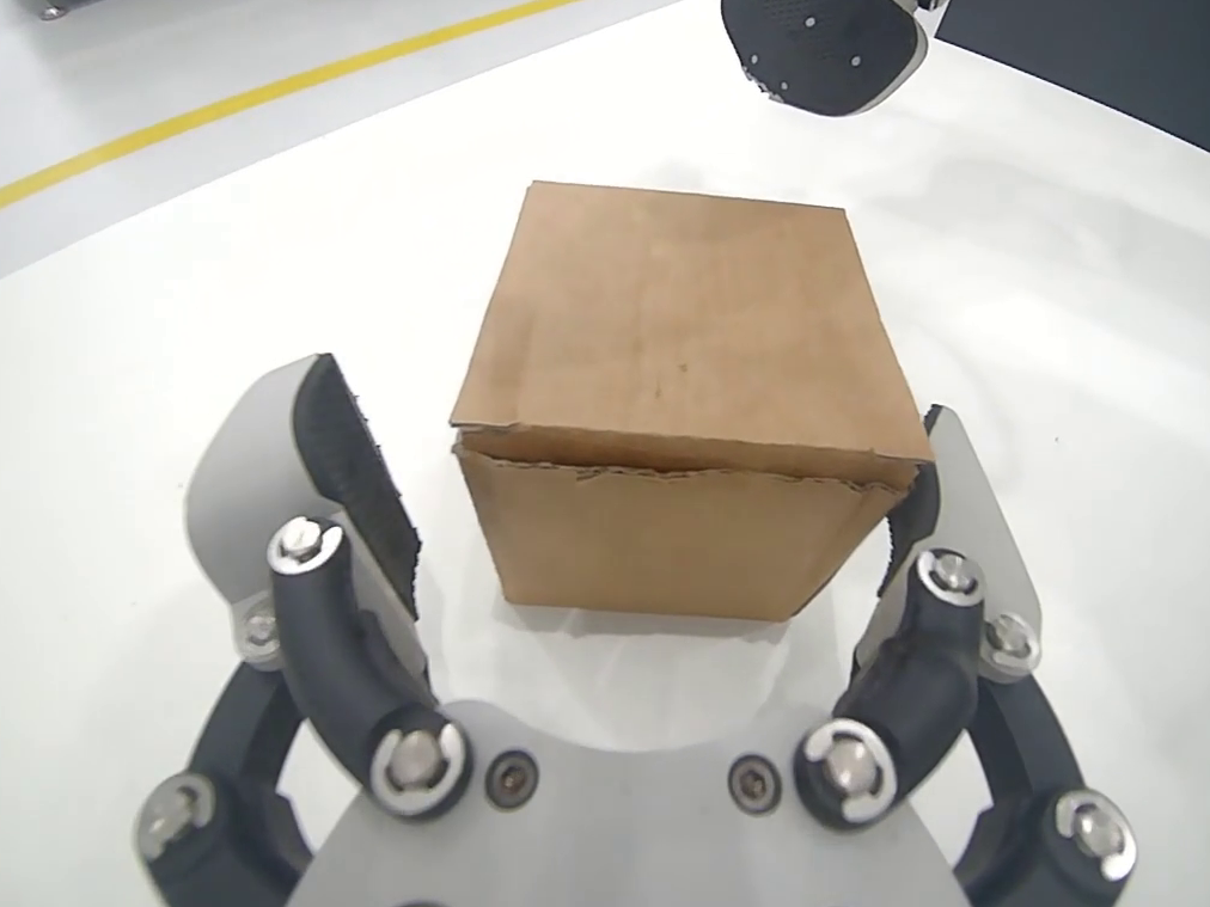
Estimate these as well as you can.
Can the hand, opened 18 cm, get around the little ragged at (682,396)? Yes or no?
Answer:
yes
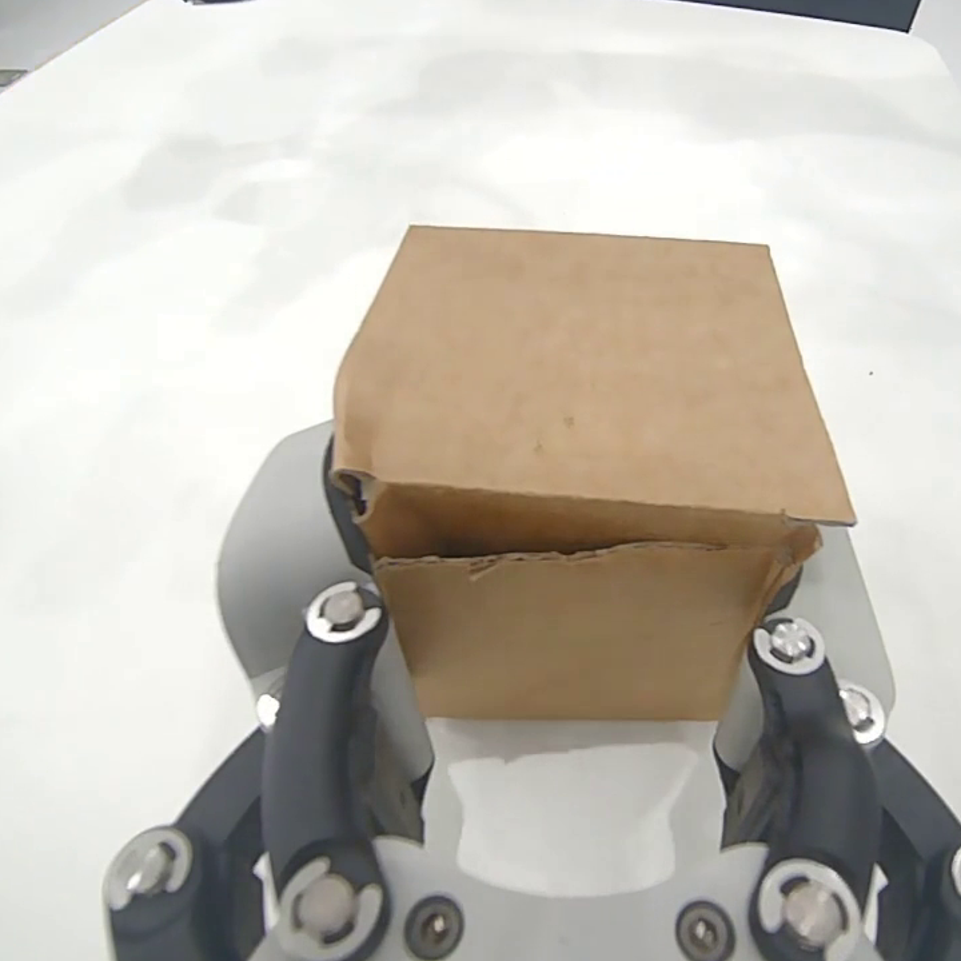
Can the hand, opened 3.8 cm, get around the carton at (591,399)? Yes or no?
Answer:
no
